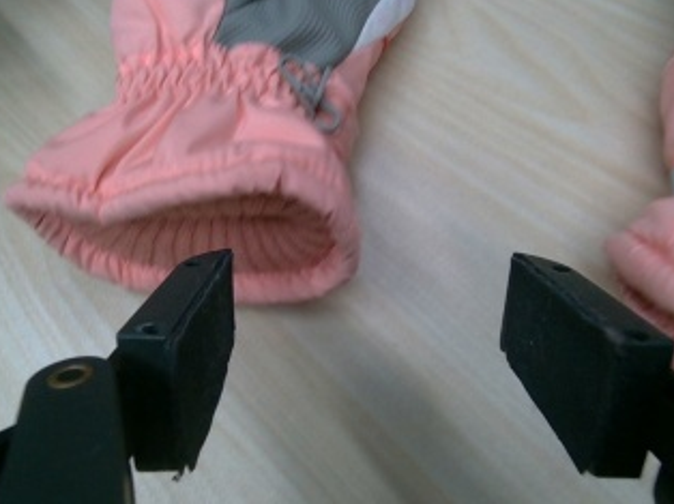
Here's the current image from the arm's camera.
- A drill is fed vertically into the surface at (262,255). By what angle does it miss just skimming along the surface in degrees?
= 40
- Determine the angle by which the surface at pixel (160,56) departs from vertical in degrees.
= 86
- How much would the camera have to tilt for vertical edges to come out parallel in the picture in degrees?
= 67
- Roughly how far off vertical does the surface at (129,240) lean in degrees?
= 21
